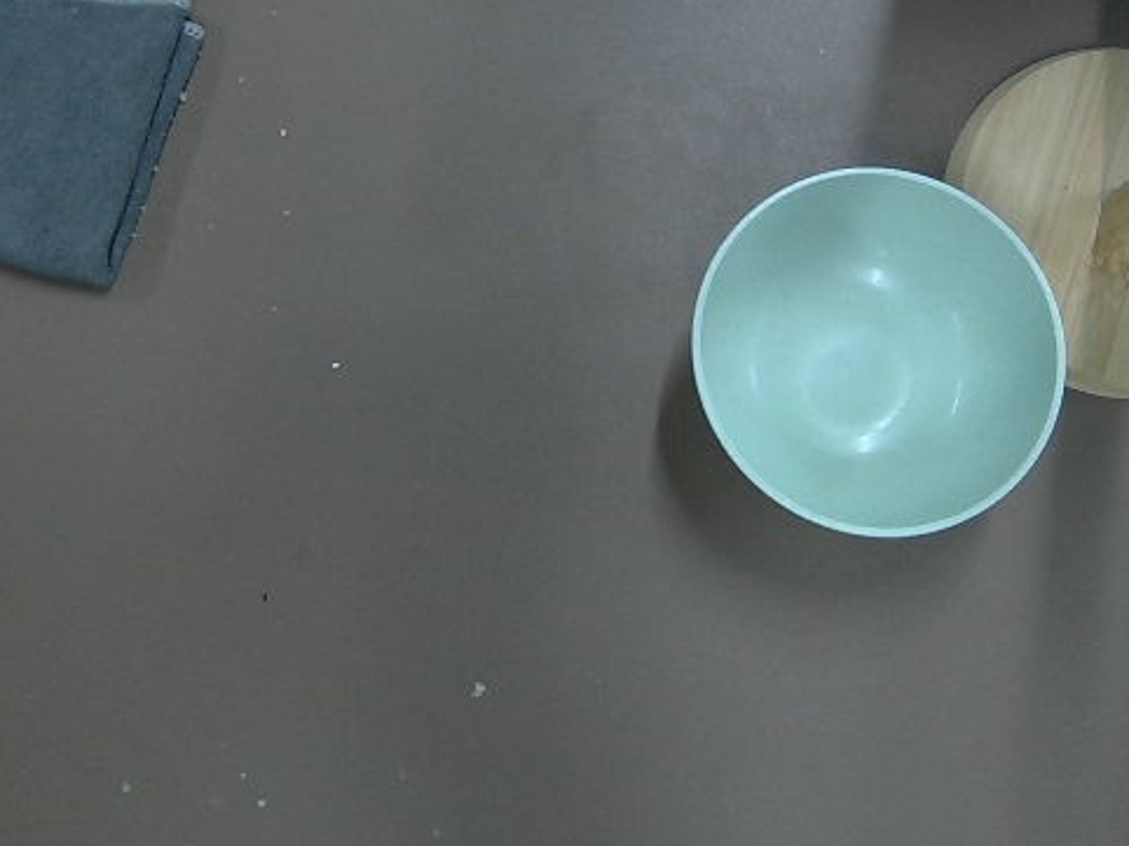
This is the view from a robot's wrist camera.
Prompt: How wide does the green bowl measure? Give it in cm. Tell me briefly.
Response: About 13.5 cm across.

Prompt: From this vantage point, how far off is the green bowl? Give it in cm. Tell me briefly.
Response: 43.3 cm, roughly.

